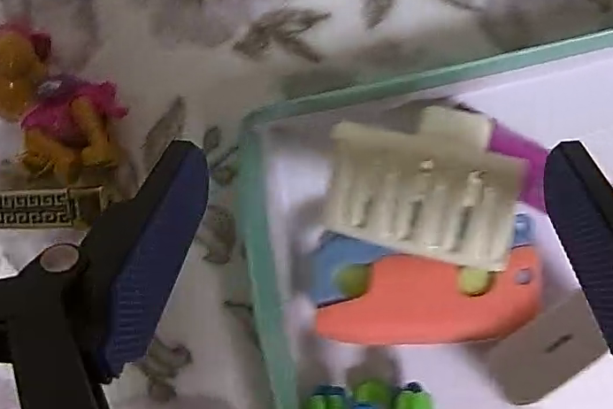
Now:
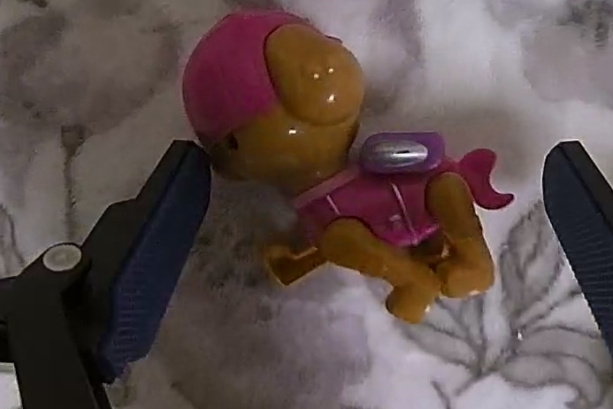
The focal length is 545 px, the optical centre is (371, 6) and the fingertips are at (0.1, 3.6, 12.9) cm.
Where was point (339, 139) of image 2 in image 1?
[26, 84]
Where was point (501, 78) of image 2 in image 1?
[139, 38]
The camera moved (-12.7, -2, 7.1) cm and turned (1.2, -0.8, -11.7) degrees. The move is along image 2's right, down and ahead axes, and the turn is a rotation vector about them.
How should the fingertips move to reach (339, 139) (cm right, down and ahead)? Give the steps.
Match in image 1: (26, 84)
Lens distortion: too large to triangulate
Estimated depth ≈ 10.7 cm
Right of the camera = (x − centre x) × depth / focal length = (339 − 371) × 10.7 / 545 = -0.6 cm
Down from the camera = (y − centre y) × depth / focal length = (139 − 6) × 10.7 / 545 = 2.6 cm
From the fingertips = (right, down, depth) − fingertips = (-0.6, 2.6, 10.7) − (0.1, 3.6, 12.9) = (-0.7, -1.0, -2.2) cm
Is that point where the fingertips would close? maybe
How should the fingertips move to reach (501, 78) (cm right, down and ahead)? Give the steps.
Match in image 1: (139, 38)
Lens distortion: too large to triangulate
Estimated depth ≈ 13.7 cm
Right of the camera = (x − centre x) × depth / focal length = (501 − 371) × 13.7 / 545 = 3.3 cm
Down from the camera = (y − centre y) × depth / focal length = (78 − 6) × 13.7 / 545 = 1.8 cm
From the fingertips = (right, down, depth) − fingertips = (3.3, 1.8, 13.7) − (0.1, 3.6, 12.9) = (3.2, -1.8, 0.8) cm
Is that point where the fingertips would close? maybe
